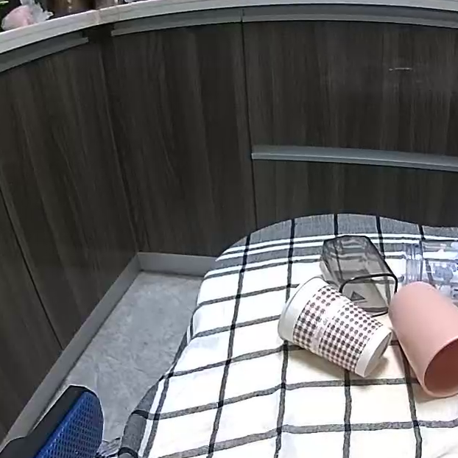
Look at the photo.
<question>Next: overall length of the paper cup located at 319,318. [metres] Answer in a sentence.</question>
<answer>A ruler laid along the paper cup located at 319,318 would read about 0.099 metres.</answer>
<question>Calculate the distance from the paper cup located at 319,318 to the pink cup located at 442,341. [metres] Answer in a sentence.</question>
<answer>Measured in 3D, the distance from the paper cup located at 319,318 to the pink cup located at 442,341 is 0.113 metres.</answer>
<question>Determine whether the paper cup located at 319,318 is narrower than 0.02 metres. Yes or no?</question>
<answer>No</answer>
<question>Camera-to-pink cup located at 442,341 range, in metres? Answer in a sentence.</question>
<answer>In this image, the depth of the pink cup located at 442,341 is roughly 0.366 metres.</answer>
